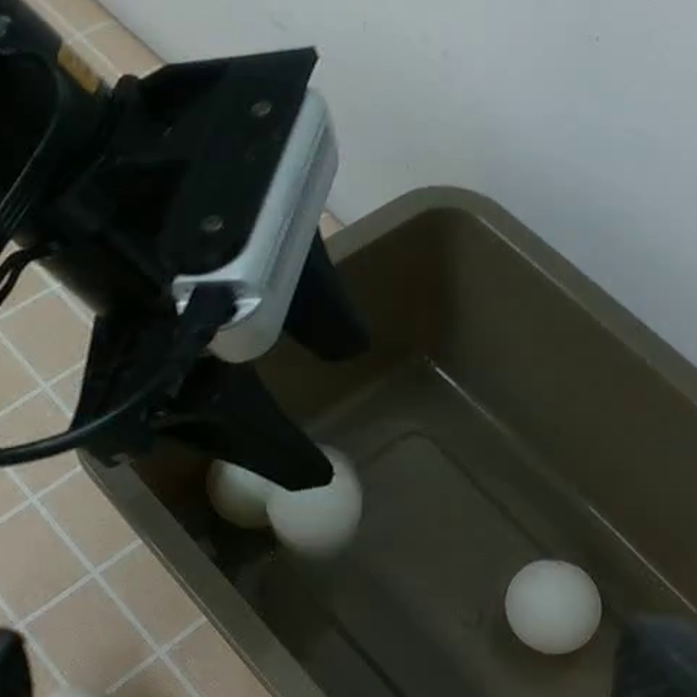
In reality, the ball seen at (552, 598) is 4.0 cm wide.
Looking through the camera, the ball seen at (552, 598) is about 55.1 cm away.
